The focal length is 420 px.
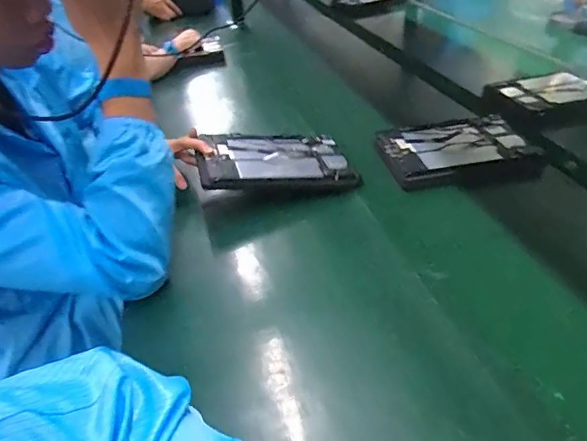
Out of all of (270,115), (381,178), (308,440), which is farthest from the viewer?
(270,115)

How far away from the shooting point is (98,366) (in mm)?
335

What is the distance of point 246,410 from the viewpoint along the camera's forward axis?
1.378 feet

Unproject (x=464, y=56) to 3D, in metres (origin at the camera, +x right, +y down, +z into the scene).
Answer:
(0.816, -0.786, 1.994)

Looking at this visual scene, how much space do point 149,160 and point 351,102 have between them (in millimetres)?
1021

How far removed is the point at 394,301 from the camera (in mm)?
507

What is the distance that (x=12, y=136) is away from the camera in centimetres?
54.3

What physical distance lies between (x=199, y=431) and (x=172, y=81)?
3.246ft

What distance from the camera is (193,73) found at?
1.153 metres

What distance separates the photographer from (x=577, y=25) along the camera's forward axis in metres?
1.161

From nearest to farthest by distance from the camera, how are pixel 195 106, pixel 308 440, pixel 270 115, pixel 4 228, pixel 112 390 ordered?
1. pixel 112 390
2. pixel 308 440
3. pixel 4 228
4. pixel 195 106
5. pixel 270 115

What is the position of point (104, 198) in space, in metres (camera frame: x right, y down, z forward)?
(-0.211, -0.025, 0.476)

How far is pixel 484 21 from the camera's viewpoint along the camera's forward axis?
184.6 cm

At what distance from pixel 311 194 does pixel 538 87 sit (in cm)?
60.1

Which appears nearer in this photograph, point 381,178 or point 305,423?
point 305,423

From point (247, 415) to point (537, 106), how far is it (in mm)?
767

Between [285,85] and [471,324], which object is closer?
[471,324]

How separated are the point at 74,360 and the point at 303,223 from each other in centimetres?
34.1

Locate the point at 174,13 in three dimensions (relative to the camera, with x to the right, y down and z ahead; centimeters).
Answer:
(-47.4, -82.9, 166.9)

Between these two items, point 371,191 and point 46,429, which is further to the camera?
point 371,191

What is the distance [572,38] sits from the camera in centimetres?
120.2

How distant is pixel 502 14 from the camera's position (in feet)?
6.084

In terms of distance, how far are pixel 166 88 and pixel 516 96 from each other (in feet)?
2.780
